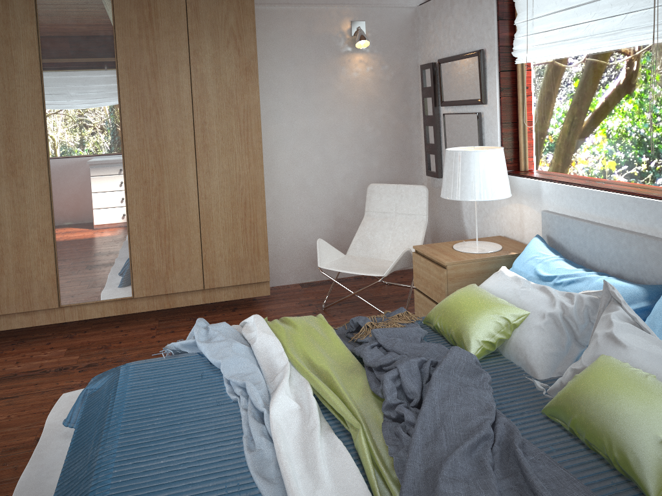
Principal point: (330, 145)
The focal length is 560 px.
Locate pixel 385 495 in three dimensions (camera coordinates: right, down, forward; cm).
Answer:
(14, 93, 149)

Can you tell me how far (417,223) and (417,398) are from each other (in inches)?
89.2

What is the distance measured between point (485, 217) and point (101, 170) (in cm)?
252

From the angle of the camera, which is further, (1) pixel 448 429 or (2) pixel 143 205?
(2) pixel 143 205

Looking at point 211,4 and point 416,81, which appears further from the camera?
point 416,81

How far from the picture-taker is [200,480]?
1.64m

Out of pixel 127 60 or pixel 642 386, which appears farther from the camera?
pixel 127 60

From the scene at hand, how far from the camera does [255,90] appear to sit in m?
3.75

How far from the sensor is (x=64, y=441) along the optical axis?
2.39m

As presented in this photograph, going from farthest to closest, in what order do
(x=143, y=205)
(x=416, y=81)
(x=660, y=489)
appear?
(x=416, y=81) → (x=143, y=205) → (x=660, y=489)

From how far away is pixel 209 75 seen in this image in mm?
3672

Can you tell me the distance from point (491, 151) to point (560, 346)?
46.8 inches

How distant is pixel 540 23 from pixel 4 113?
127 inches

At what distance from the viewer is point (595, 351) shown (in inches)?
75.9

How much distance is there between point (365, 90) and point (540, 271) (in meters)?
2.26

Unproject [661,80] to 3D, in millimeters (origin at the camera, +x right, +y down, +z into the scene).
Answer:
(1486, -294, 2540)

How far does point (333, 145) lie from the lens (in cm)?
453

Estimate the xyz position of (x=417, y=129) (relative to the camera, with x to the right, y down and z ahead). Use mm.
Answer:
(722, -136, 4720)

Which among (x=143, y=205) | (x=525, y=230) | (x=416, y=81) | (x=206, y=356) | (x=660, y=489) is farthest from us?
(x=416, y=81)

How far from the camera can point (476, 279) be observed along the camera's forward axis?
10.1 feet

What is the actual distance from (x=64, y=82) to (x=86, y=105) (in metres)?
0.19

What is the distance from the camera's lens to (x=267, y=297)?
165 inches

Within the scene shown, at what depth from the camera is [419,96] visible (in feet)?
15.5
